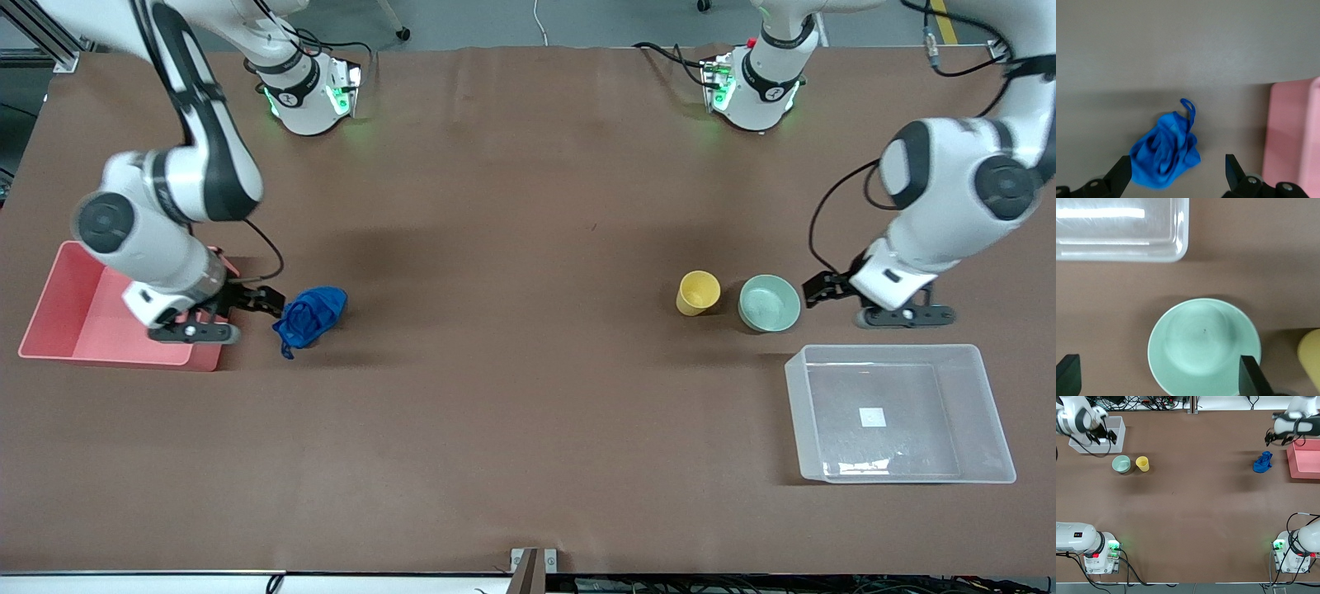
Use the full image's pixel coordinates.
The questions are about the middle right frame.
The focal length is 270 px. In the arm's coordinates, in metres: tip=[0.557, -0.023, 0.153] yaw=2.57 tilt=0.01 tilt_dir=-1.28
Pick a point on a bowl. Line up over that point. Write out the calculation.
Bowl: pixel (1204, 350)
Where the gripper would land: (1169, 312)
Error right in the picture ≈ 0.040 m
Error up in the picture ≈ -0.051 m
Picture right, in the arm's axes = (cos(yaw), sin(yaw)) = (cos(2.57), sin(2.57)) = (-0.841, 0.541)
Picture up, in the arm's axes = (-sin(yaw), cos(yaw)) = (-0.541, -0.841)
Move = error right × picture right + error up × picture up = 0.040 × (-0.841, 0.541) + (-0.051) × (-0.541, -0.841) = (-0.006, 0.065) m
Target = tip + move = (0.557, -0.023) + (-0.006, 0.065) = (0.551, 0.042) m
Length of the move = √((-0.006)² + 0.065²) = 0.065 m
Lined up already (within 0.02 m)? 0.065 ≥ 0.02, so no
